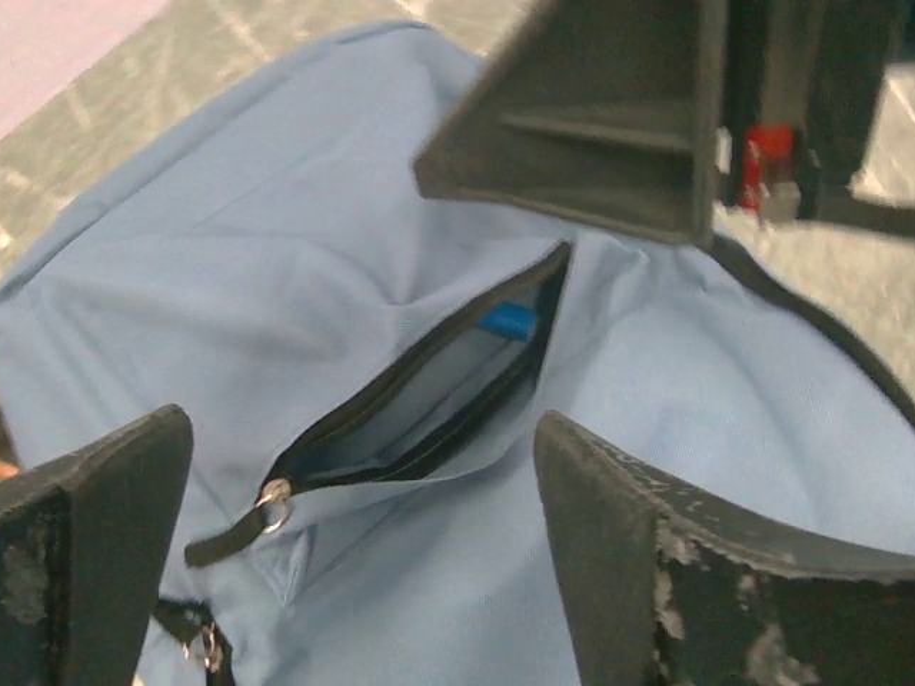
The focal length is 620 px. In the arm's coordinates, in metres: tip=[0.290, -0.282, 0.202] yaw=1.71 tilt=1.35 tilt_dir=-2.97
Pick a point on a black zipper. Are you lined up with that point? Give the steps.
Black zipper: pixel (426, 456)
Going straight down, the gripper lands at: (416, 521)
Offset right in the image ≈ 0.006 m
Offset up in the image ≈ 0.023 m
Image right, in the arm's axes = (cos(yaw), sin(yaw)) = (cos(1.71), sin(1.71)) = (-0.139, 0.990)
Image up, in the arm's axes = (-sin(yaw), cos(yaw)) = (-0.990, -0.139)
Move = offset right × image right + offset up × image up = 0.006 × (-0.139, 0.990) + 0.023 × (-0.990, -0.139) = (-0.024, 0.003) m
Target = tip + move = (0.290, -0.282) + (-0.024, 0.003) = (0.266, -0.279) m
Distance to move = √((-0.024)² + 0.003²) = 0.024 m
Lined up (within 0.02 m)? 0.024 ≥ 0.02, so no
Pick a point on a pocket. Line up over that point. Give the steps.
Pocket: pixel (381, 446)
Going straight down, the gripper lands at: (416, 521)
Offset right in the image ≈ -0.013 m
Offset up in the image ≈ 0.029 m
Image right, in the arm's axes = (cos(yaw), sin(yaw)) = (cos(1.71), sin(1.71)) = (-0.139, 0.990)
Image up, in the arm's axes = (-sin(yaw), cos(yaw)) = (-0.990, -0.139)
Move = offset right × image right + offset up × image up = -0.013 × (-0.139, 0.990) + 0.029 × (-0.990, -0.139) = (-0.027, -0.017) m
Target = tip + move = (0.290, -0.282) + (-0.027, -0.017) = (0.263, -0.299) m
Distance to move = √((-0.027)² + (-0.017)²) = 0.032 m
Lined up to begin with (within 0.02 m)? 0.032 ≥ 0.02, so no
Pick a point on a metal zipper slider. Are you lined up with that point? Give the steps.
Metal zipper slider: pixel (208, 550)
Going straight down, the gripper lands at: (416, 521)
Offset right in the image ≈ -0.078 m
Offset up in the image ≈ -0.016 m
Image right, in the arm's axes = (cos(yaw), sin(yaw)) = (cos(1.71), sin(1.71)) = (-0.139, 0.990)
Image up, in the arm's axes = (-sin(yaw), cos(yaw)) = (-0.990, -0.139)
Move = offset right × image right + offset up × image up = -0.078 × (-0.139, 0.990) + (-0.016) × (-0.990, -0.139) = (0.027, -0.075) m
Target = tip + move = (0.290, -0.282) + (0.027, -0.075) = (0.317, -0.357) m
Distance to move = √(0.027² + (-0.075)²) = 0.080 m
Lined up (within 0.02 m)? 0.080 ≥ 0.02, so no
